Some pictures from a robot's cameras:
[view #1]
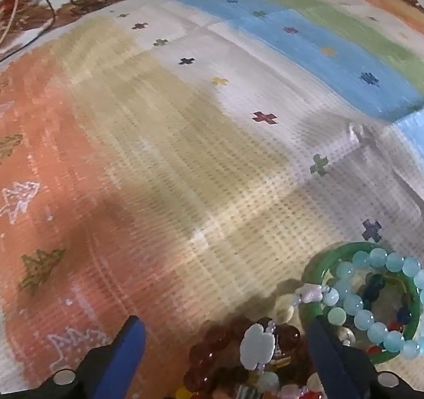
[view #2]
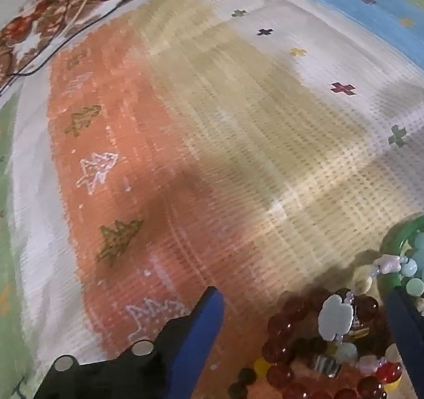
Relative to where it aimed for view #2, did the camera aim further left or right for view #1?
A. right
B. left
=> A
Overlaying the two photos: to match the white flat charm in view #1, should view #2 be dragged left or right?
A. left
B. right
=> A
